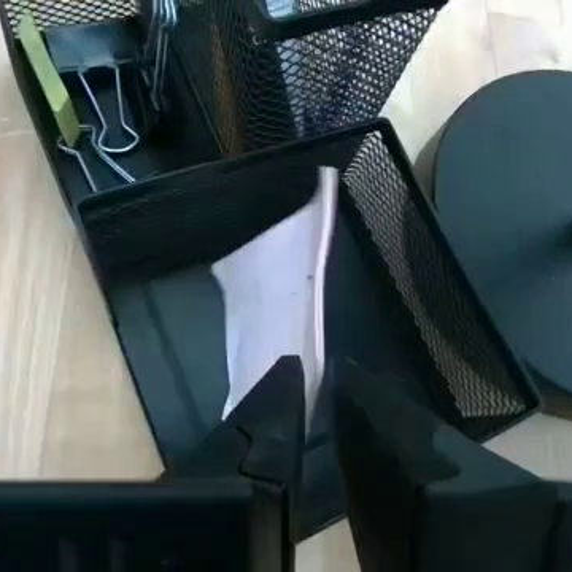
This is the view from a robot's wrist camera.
Question: Should you shift left or right to be lined up with the organizer at <409, 326>?
Answer: Hmm, right.

Question: What advance is still needed to bring the fingertips level with the organizer at <409, 326>?
Answer: 3.2 inches in the pointing direction.

